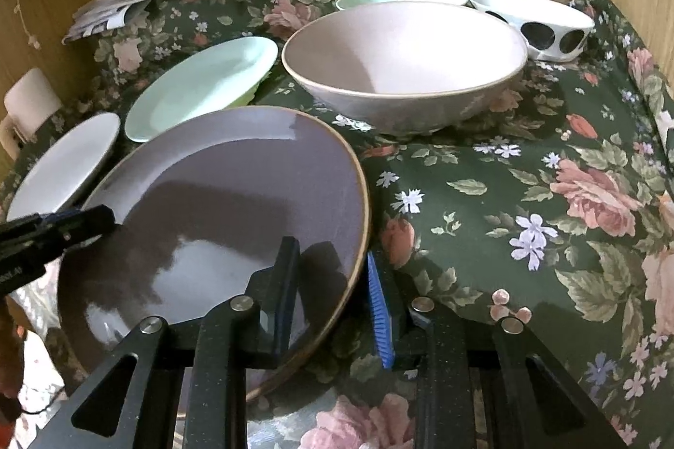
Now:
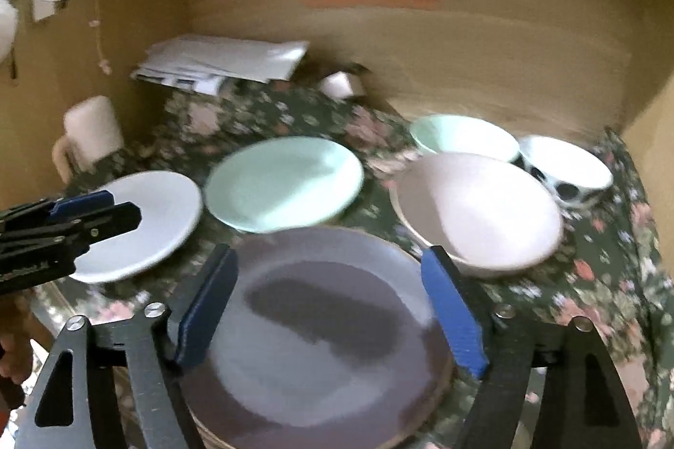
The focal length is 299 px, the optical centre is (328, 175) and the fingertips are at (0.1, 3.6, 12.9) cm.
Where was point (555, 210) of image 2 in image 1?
[517, 38]
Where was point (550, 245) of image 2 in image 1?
[516, 70]
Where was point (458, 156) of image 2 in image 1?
[379, 5]
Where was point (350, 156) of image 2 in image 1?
[270, 44]
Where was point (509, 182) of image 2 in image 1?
[447, 20]
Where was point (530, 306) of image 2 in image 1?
[506, 167]
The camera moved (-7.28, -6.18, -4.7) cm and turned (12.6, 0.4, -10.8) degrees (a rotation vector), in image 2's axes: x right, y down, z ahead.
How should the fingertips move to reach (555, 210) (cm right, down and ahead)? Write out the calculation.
In image 1: (517, 38)
Lens distortion: too large to triangulate
Depth ≈ 20.6 cm
Right of the camera ≈ 20.1 cm
Down from the camera ≈ 3.0 cm
From the fingertips = (right, down, depth) − fingertips = (20.1, 3.0, 20.6) − (0.1, 3.6, 12.9) = (20.0, -0.6, 7.7) cm
Between the fingers? no
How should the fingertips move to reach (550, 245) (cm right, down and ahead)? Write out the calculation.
In image 1: (516, 70)
Lens distortion: too large to triangulate
Depth ≈ 17.7 cm
Right of the camera ≈ 17.0 cm
Down from the camera ≈ 5.3 cm
From the fingertips = (right, down, depth) − fingertips = (17.0, 5.3, 17.7) − (0.1, 3.6, 12.9) = (16.9, 1.7, 4.8) cm
Between the fingers? no
